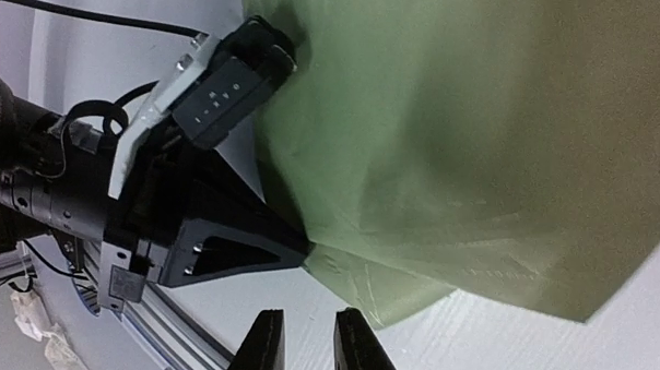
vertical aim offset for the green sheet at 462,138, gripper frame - 2.1 centimetres up
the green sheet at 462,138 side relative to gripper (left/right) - right
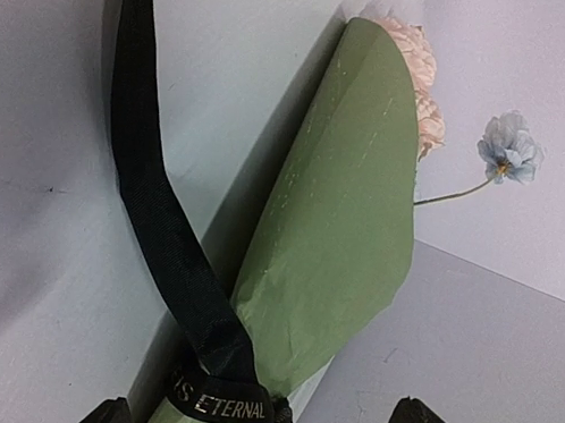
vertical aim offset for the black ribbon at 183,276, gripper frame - 0.2 centimetres up
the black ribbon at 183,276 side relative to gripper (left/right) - left
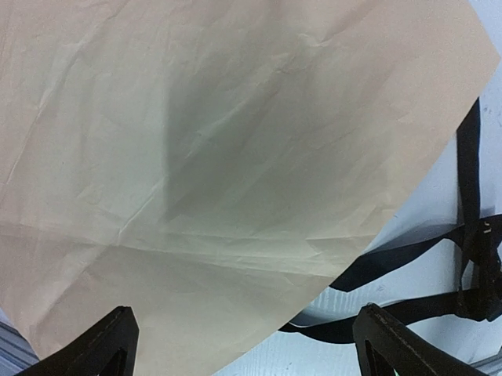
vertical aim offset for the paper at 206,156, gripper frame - 2.4 centimetres up
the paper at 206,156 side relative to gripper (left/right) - left
